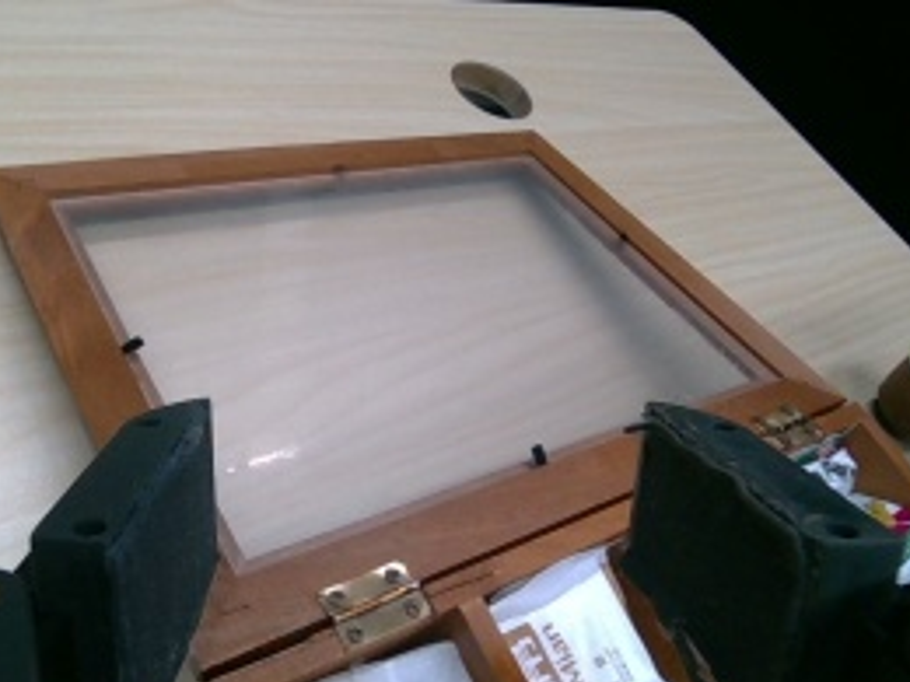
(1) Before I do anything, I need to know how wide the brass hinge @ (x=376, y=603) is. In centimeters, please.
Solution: About 1.5 centimetres.
